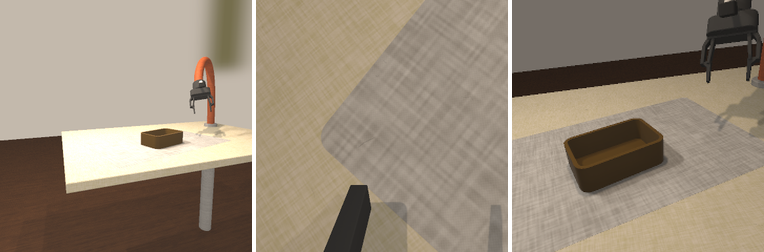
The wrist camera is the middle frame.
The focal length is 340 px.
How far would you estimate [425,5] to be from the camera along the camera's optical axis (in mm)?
286

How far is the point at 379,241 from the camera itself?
0.274m

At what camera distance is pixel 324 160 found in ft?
0.978

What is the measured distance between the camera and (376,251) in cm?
27.4

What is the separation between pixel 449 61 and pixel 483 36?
0.115 ft

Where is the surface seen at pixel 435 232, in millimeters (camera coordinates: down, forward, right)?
(82, 260, 42)

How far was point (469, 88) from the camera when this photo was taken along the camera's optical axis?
0.868 feet

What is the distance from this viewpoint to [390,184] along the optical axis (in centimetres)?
27.7

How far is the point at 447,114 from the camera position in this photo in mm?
268

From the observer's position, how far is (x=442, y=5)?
281 millimetres

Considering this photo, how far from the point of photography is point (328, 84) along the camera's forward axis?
0.306 metres

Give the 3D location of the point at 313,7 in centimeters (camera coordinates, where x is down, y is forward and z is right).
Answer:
(-10.9, 32.1, -6.2)

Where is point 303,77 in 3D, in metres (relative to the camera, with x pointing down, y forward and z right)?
(-0.043, 0.315, -0.069)

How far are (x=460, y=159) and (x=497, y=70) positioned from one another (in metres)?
0.077
